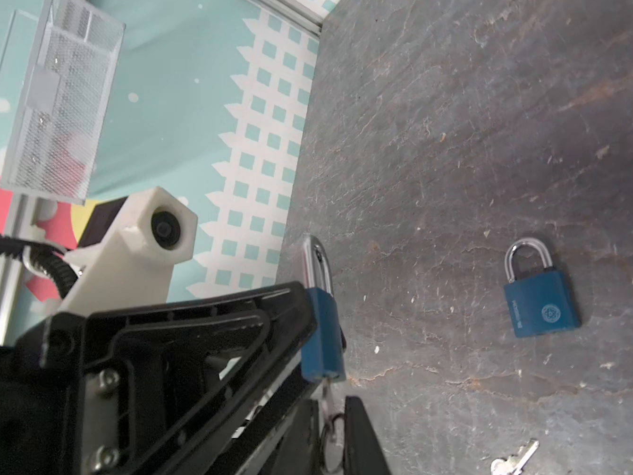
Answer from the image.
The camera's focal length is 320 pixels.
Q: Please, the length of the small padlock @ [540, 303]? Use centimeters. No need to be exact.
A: 6
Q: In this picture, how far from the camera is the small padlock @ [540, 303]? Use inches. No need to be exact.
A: 8
